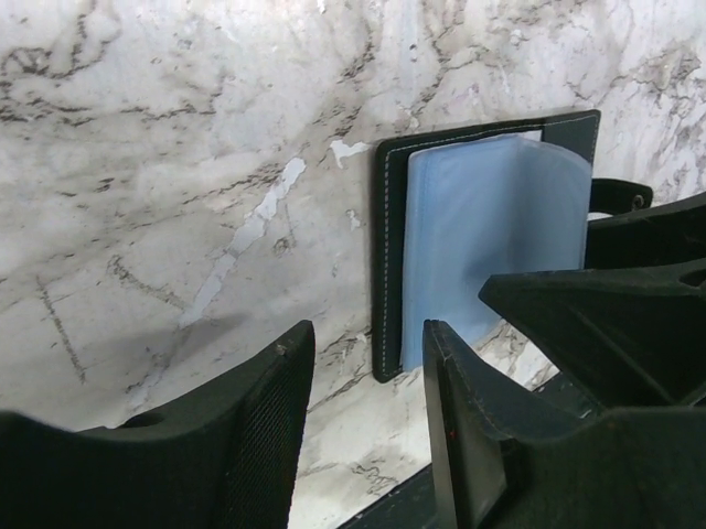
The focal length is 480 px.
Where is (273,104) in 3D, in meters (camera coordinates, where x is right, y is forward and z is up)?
(-0.023, 0.143, 0.047)

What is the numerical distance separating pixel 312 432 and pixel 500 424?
0.461 feet

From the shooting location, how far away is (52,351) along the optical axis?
5.03 inches

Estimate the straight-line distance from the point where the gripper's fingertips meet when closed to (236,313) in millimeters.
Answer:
43

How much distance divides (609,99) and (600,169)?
0.041 metres

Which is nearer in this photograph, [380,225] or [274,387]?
[274,387]

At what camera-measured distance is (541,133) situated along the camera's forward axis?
21.9 centimetres

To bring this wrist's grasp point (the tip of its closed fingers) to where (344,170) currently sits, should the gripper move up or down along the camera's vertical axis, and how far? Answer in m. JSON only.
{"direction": "up", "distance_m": 0.053}

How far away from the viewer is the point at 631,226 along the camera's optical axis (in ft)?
0.632

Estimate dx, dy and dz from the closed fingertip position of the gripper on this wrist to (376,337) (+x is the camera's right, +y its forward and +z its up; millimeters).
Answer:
(5, 49, -10)

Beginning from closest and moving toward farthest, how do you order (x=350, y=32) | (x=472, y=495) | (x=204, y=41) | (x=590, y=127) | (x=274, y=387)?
(x=472, y=495), (x=274, y=387), (x=204, y=41), (x=350, y=32), (x=590, y=127)

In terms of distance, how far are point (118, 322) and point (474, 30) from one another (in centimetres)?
16.2

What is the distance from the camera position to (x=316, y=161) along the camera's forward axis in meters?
0.158

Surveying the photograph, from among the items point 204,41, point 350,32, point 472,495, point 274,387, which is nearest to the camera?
point 472,495

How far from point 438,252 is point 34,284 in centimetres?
13.3

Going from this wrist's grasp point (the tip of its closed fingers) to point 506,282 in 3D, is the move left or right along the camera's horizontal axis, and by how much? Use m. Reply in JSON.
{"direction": "right", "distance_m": 0.056}

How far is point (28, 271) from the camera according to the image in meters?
0.120

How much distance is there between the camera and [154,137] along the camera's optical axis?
127 mm

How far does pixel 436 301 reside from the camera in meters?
0.203

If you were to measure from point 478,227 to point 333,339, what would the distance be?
7.7cm

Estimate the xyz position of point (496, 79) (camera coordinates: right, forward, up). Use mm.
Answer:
(61, 200, 79)

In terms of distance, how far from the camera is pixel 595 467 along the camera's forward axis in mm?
35

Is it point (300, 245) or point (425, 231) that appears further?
point (425, 231)

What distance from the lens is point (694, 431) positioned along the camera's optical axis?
0.031 m

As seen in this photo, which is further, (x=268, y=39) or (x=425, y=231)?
(x=425, y=231)

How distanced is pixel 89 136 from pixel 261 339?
0.264ft

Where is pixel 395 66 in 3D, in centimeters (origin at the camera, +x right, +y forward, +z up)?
(1.5, 16.6, 6.9)
